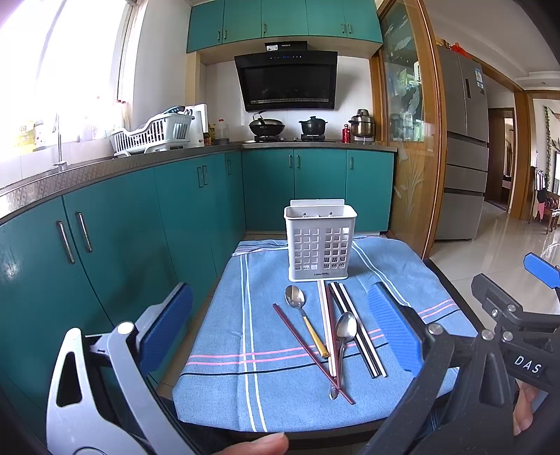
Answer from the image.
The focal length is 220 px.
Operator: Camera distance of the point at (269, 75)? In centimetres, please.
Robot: I'd say 162.0 cm.
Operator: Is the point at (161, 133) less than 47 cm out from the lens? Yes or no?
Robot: no
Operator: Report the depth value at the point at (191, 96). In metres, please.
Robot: 1.578 m.
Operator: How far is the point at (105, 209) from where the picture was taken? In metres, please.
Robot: Roughly 0.417 m.
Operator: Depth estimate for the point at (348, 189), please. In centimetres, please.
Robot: Roughly 168.5 cm from the viewpoint.
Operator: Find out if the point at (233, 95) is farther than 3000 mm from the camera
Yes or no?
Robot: no
